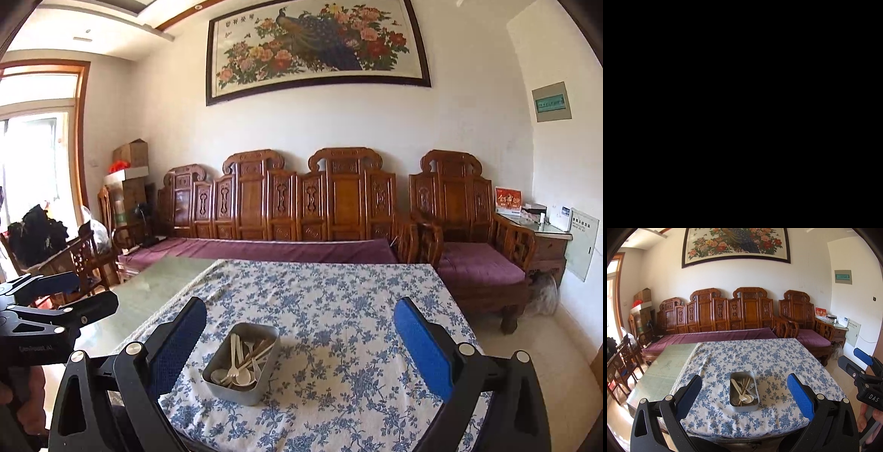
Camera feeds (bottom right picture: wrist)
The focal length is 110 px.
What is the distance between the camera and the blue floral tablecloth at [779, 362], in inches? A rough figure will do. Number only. 27
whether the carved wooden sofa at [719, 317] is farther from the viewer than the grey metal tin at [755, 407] yep
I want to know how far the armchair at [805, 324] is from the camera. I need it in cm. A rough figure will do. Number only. 163
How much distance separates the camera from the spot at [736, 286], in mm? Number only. 1467
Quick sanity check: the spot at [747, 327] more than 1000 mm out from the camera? yep
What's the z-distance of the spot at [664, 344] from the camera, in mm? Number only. 1208
